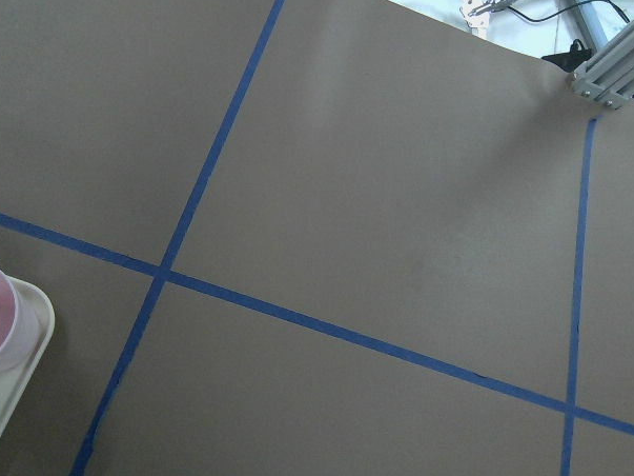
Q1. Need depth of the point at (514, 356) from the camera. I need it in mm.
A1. Roughly 469 millimeters.

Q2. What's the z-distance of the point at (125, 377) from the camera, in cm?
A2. About 39.2 centimeters.

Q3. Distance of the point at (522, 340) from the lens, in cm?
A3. Looks like 47.7 centimeters.

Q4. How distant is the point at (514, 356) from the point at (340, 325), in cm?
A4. They're about 17.5 centimeters apart.

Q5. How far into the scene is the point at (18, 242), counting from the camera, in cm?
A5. Roughly 40.9 centimeters.

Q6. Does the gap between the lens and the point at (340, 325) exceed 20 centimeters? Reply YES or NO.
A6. YES

